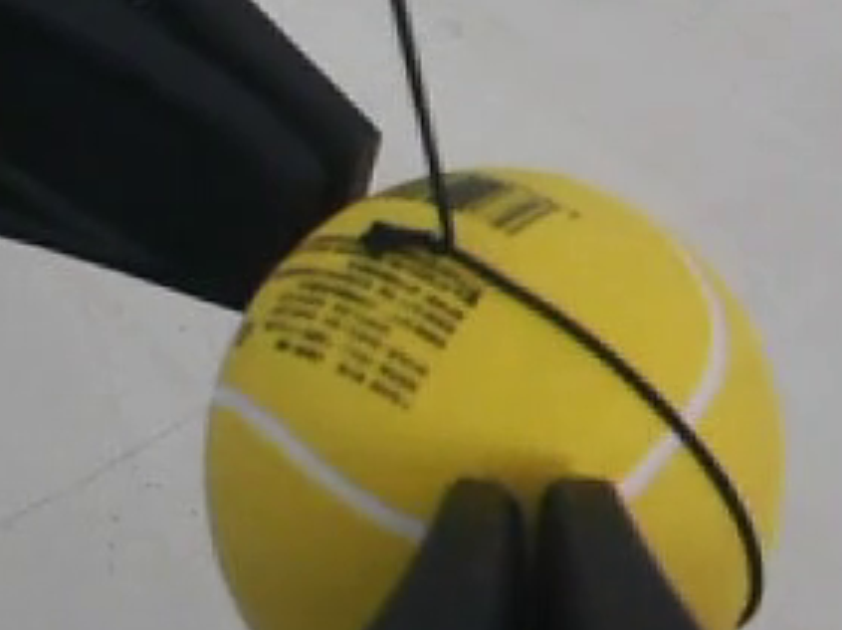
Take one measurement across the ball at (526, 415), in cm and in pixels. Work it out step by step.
Real span ≈ 4.9 cm
Edges: (206, 455), (775, 385)
Span in pixels = √((775 − 206)² + (455 − 385)²) = 573 px
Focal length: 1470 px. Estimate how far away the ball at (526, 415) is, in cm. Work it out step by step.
Depth = focal length × real span / span in pixels = 1470 × 4.9 / 573 = 12.6 cm
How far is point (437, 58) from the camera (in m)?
0.415
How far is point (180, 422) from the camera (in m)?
0.320
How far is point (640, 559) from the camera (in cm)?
10.0
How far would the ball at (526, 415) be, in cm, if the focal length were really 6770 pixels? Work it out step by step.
Depth = focal length × real span / span in pixels = 6770 × 4.9 / 573 = 57.9 cm
